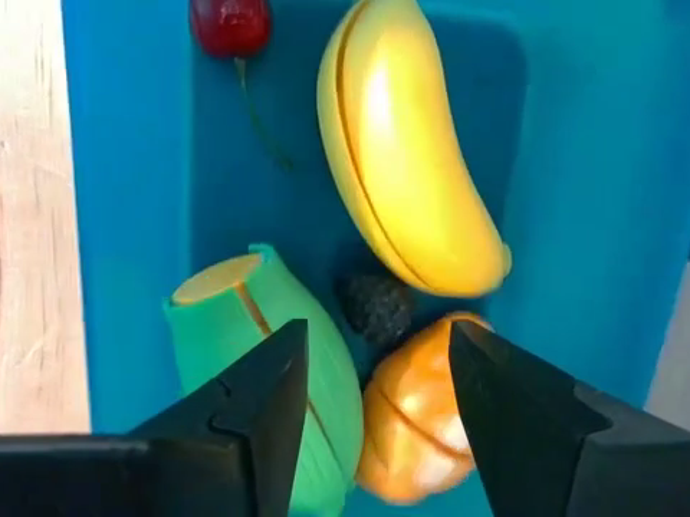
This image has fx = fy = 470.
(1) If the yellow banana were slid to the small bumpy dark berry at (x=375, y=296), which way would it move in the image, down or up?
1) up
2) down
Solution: 2
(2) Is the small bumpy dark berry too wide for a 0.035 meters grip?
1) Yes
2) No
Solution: 2
